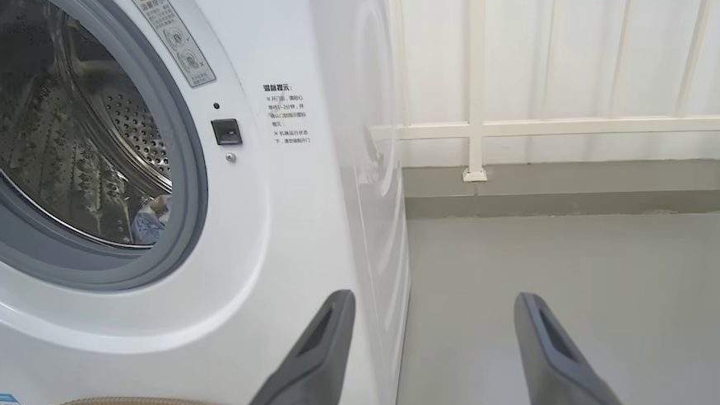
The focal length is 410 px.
the white railing @ (x=636, y=126) z-depth (mm) ... 951
measured depth of the spot at (x=352, y=391) (mm) ... 445
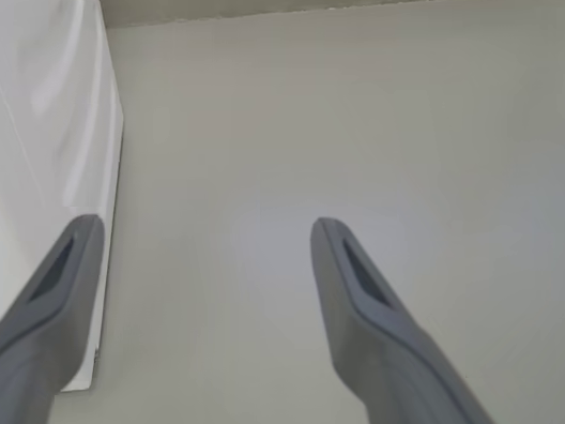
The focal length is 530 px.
the grey floor @ (x=470, y=190) z-depth (mm) ... 637
measured depth of the spot at (x=523, y=335) (mm) ... 510
